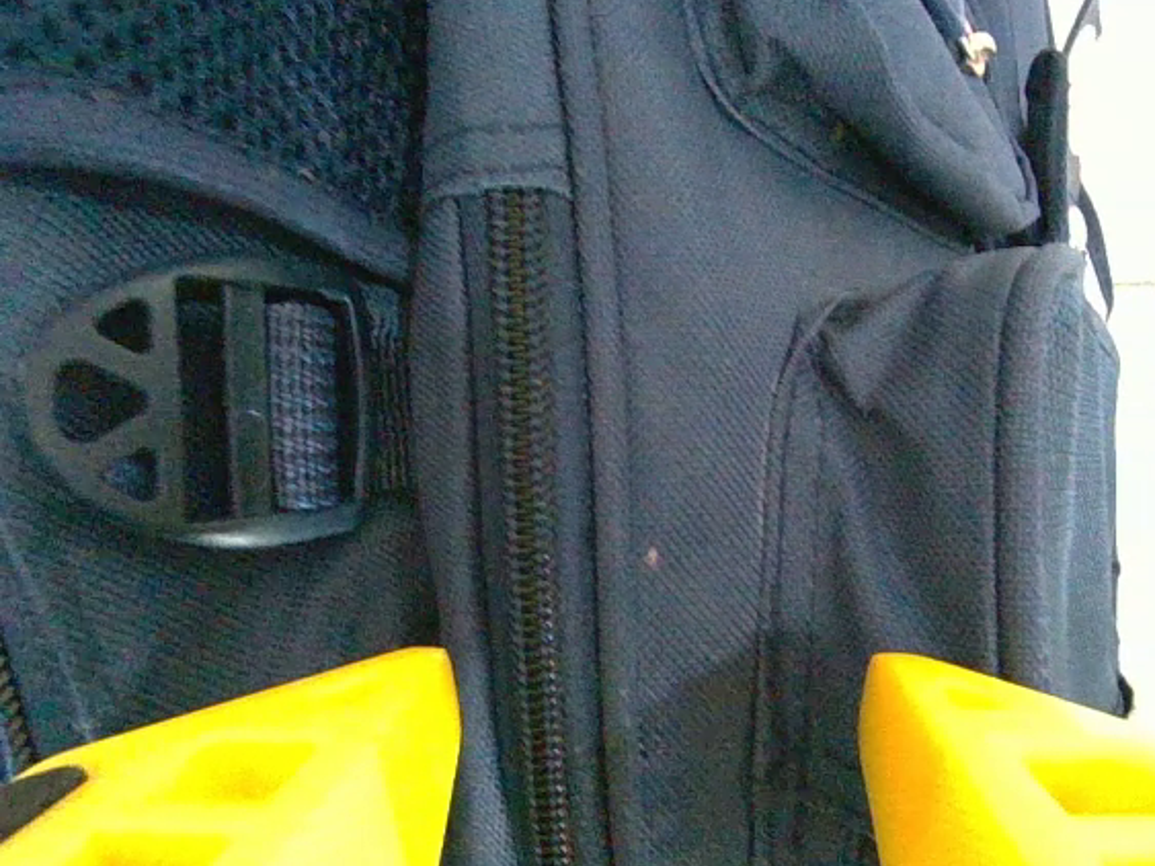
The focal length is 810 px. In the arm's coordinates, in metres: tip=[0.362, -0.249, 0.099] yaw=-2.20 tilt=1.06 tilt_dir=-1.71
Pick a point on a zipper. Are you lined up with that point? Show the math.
Zipper: pixel (518, 216)
Where the gripper would land if lowered straight down: (642, 688)
Error right in the image ≈ -0.011 m
Error up in the image ≈ 0.055 m
Image right, in the arm's axes = (cos(yaw), sin(yaw)) = (cos(-2.20), sin(-2.20)) = (-0.589, -0.808)
Image up, in the arm's axes = (-sin(yaw), cos(yaw)) = (0.808, -0.589)
Move = error right * image right + error up * image up = -0.011 * (-0.589, -0.808) + 0.055 * (0.808, -0.589) = (0.051, -0.024) m
New position = tip + move = (0.362, -0.249) + (0.051, -0.024) = (0.413, -0.273) m
Distance to move = sqrt(0.051^2 + (-0.024)^2) = 0.056 m
Lined up (within 0.02 m)? 0.056 >= 0.02, so no
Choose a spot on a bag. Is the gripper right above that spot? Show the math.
Bag: pixel (608, 329)
Where the gripper would land if lowered straight down: (642, 688)
Error right in the image ≈ -0.004 m
Error up in the image ≈ 0.043 m
Image right, in the arm's axes = (cos(yaw), sin(yaw)) = (cos(-2.20), sin(-2.20)) = (-0.589, -0.808)
Image up, in the arm's axes = (-sin(yaw), cos(yaw)) = (0.808, -0.589)
Move = error right * image right + error up * image up = -0.004 * (-0.589, -0.808) + 0.043 * (0.808, -0.589) = (0.037, -0.022) m
New position = tip + move = (0.362, -0.249) + (0.037, -0.022) = (0.399, -0.271) m
Distance to move = sqrt(0.037^2 + (-0.022)^2) = 0.043 m
Lined up (within 0.02 m)? 0.043 >= 0.02, so no
